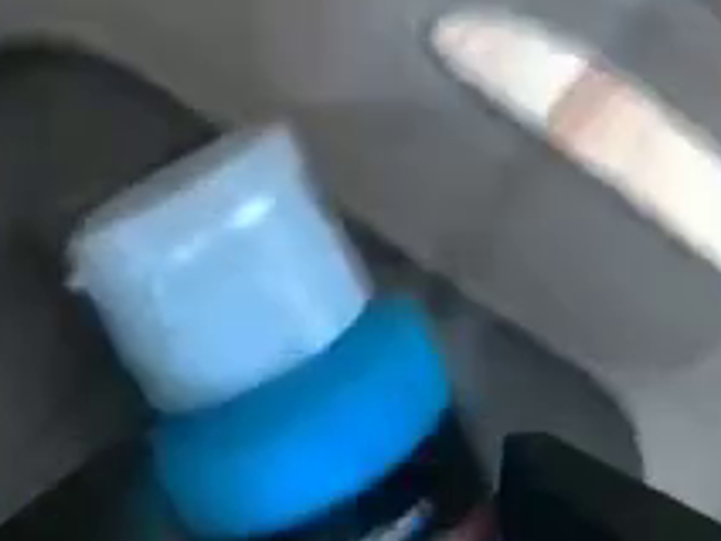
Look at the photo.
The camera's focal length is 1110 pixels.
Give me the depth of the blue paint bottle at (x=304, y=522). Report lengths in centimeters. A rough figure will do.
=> 11 centimeters
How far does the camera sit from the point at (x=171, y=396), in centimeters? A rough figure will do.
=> 11 centimeters
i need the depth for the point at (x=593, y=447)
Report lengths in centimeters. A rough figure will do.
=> 17 centimeters
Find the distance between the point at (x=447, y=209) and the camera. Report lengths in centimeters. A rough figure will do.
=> 15 centimeters
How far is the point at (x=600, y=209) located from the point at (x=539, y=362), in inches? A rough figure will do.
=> 1 inch
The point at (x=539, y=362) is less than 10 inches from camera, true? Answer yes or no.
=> yes
